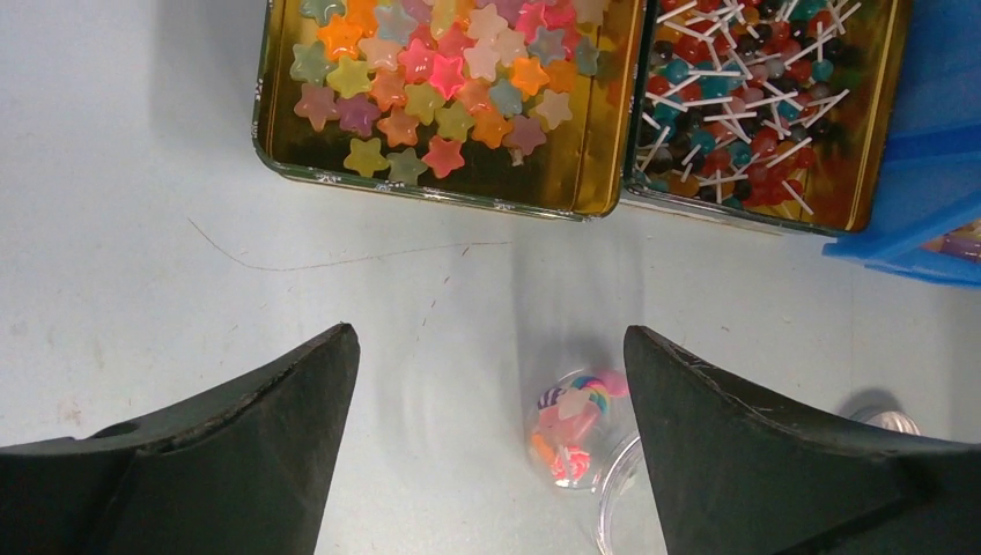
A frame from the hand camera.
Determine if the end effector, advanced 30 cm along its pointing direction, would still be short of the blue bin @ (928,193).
No

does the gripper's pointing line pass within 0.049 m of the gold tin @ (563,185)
No

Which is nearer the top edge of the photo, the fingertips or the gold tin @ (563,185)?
The gold tin @ (563,185) is nearer the top of the photo than the fingertips.

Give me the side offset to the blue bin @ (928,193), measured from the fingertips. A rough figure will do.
It comes to 25 cm right.

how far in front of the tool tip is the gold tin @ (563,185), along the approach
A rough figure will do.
Approximately 15 cm.

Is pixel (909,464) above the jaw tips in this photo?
No.

